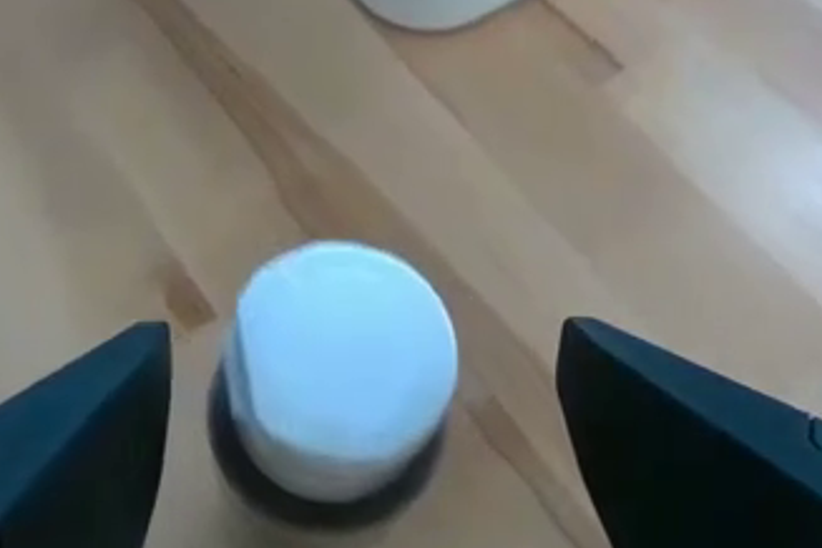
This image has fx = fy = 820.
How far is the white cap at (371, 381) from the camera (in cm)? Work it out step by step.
Real size ≈ 2.5 cm
Endpoints: (232, 343), (448, 402)
Apparent size = sqrt((448 - 232)^2 + (402 - 343)^2) = 224 px
Depth = focal length * real size / apparent size = 820 * 2.5 / 224 = 9.2 cm
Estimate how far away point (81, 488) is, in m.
0.07
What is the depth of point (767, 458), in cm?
6.9
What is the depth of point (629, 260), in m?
0.21
